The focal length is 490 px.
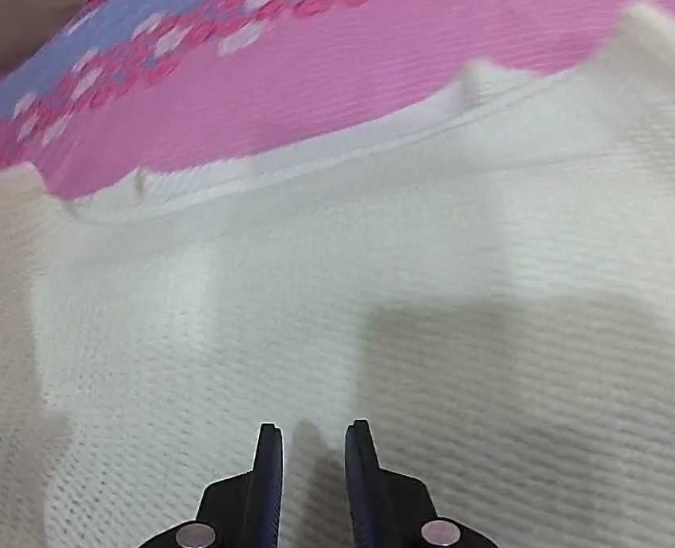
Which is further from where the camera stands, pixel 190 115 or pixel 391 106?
pixel 190 115

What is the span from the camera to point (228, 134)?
0.878 ft

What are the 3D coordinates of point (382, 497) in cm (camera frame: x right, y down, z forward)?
(0.9, 4.1, 8.5)

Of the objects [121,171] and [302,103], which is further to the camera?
[121,171]

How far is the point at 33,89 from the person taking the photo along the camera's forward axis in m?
0.49

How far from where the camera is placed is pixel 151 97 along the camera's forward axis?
1.085 feet

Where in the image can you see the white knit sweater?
(506,292)

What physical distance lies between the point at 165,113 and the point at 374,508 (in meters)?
0.30

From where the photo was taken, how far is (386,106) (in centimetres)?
22.9

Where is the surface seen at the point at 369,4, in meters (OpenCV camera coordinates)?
(0.022, -0.170, 0.278)

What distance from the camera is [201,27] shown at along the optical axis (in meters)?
0.35

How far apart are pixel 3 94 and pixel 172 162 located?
50.6cm

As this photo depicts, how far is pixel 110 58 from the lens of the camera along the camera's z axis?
41.0cm

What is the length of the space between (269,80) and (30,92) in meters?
0.41

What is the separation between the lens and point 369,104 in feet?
0.77

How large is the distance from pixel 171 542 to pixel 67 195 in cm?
32.1

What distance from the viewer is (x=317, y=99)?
0.826 feet

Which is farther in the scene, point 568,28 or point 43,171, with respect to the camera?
point 43,171
